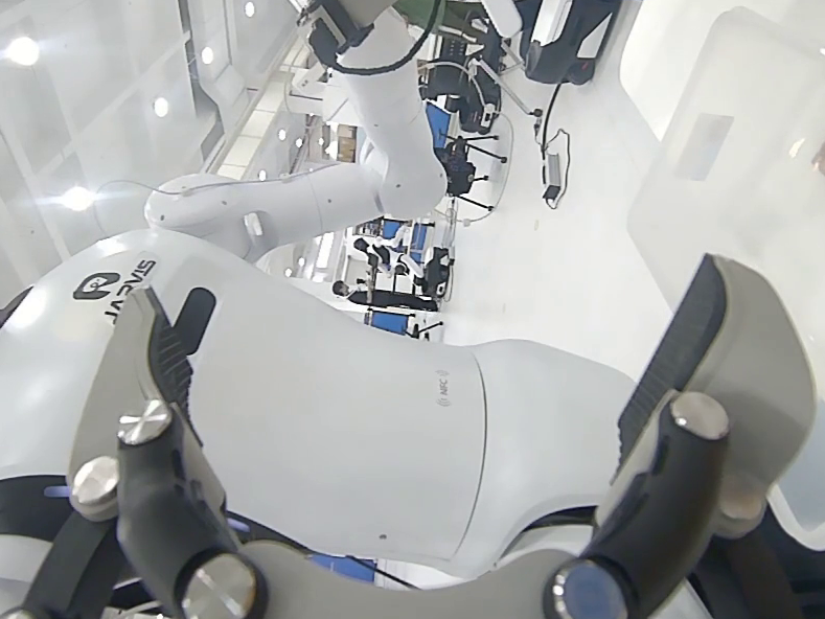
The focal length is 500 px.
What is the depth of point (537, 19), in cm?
204.0
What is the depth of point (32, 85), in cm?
345.4
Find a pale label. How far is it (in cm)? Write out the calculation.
Pixel: (703, 132)
Opposite edges: (688, 179), (716, 115)
Size in the image = √((716 − 688)² + (179 − 115)²) = 70 px
Real size ≈ 5.9 cm
Depth = focal length × real size / size in the image = 500 × 5.9 / 70 = 42.1 cm
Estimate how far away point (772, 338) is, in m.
0.083
